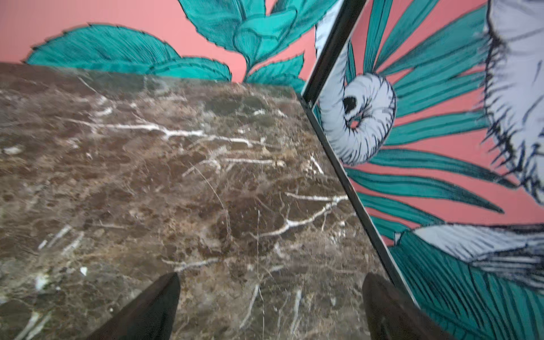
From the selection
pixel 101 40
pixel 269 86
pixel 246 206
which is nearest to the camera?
pixel 246 206

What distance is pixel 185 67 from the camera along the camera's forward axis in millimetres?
391

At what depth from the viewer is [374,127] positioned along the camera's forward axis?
1.199 feet

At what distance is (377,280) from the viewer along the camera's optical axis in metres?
0.08

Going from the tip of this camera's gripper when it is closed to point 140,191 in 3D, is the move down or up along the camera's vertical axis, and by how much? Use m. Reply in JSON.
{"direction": "up", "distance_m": 0.032}

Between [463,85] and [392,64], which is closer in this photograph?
[463,85]

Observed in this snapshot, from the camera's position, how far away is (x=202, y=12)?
0.33 meters

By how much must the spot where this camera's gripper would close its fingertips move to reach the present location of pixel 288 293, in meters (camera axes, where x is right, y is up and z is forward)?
(0.023, -0.081, 0.136)

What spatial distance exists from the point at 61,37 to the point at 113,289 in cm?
37.8

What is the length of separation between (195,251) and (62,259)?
0.414ft

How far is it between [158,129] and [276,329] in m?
0.31

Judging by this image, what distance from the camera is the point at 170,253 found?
0.22 m

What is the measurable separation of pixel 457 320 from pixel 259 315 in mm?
283

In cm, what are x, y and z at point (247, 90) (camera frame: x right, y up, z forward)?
(-4.9, 17.8, 42.5)

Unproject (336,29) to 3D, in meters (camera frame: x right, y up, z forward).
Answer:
(0.140, 0.287, 0.400)

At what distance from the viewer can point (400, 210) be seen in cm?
32.9

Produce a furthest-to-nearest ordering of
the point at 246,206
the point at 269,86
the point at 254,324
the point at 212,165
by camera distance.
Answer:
the point at 269,86 → the point at 212,165 → the point at 246,206 → the point at 254,324

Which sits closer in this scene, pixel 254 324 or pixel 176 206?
pixel 254 324

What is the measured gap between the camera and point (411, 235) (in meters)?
0.32

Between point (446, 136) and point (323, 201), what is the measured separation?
18.7 cm

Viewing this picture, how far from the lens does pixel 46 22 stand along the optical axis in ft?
0.95

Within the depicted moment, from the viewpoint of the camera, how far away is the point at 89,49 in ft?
1.07

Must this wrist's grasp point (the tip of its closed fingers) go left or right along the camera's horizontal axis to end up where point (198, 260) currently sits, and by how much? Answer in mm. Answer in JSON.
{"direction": "left", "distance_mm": 82}

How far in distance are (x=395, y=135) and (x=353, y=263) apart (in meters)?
0.21

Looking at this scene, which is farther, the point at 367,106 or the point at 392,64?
the point at 367,106

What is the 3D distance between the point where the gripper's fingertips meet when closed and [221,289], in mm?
147

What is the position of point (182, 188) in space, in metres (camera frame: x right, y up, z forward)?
(-0.121, -0.016, 0.264)
